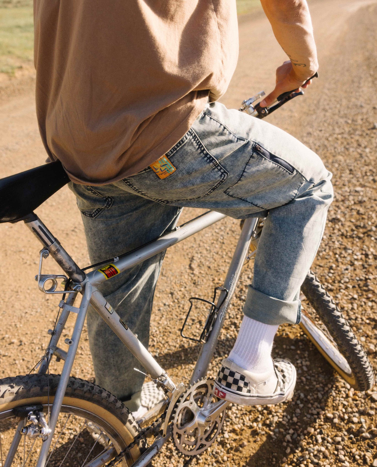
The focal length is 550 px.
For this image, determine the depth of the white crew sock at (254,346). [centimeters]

133.0 cm

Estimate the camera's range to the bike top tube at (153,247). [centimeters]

135.2 cm

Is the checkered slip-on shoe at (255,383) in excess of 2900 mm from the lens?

no

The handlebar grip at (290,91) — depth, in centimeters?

146.2 cm

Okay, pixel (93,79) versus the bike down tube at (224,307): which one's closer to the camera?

pixel (93,79)

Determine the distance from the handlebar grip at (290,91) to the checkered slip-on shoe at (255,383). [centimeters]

76.1 cm

